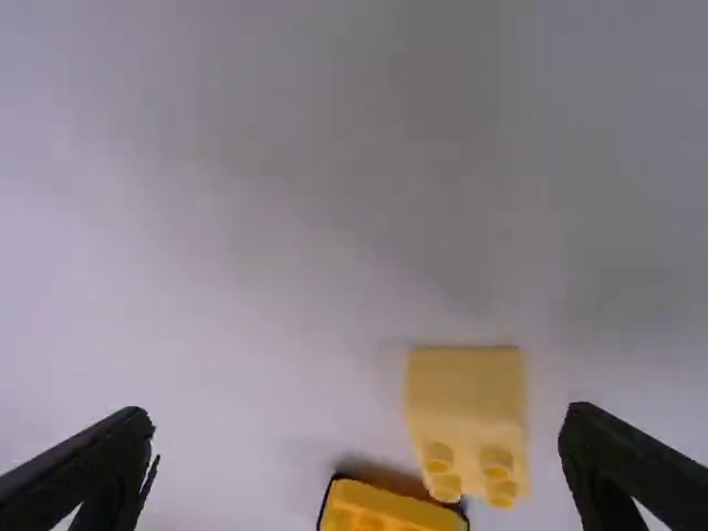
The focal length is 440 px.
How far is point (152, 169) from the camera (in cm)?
11.8
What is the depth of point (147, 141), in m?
0.112
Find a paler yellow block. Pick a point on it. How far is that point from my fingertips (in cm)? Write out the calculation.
Where the fingertips would meet: at (358, 429), depth ≈ 9.5 cm
Paler yellow block: at (466, 392), depth ≈ 12.0 cm
Forward = object depth - fingertip depth = 12.0 - 9.5 = 2.5 cm
Right of the fingertips ≈ 3.0 cm
Down from the fingertips ≈ -0.1 cm
Straight-line distance = √(forward² + right² + down²) = √(2.5² + 3.0² + (-0.1)²) = 3.9 cm
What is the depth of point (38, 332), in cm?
19.5
